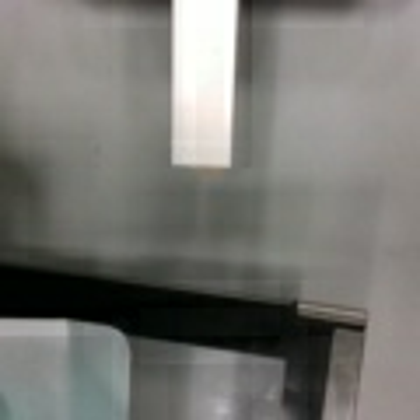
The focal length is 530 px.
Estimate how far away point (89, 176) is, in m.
0.251
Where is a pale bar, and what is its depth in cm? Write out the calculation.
Position in the image: (204, 82)
Edges: (173, 84), (232, 84)
Apparent size = 232 - 173 = 59 px
True size: about 1.9 cm
Depth = focal length * true size / apparent size = 530 * 1.9 / 59 = 17.1 cm
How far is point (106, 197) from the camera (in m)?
0.252
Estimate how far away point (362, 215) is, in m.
0.250
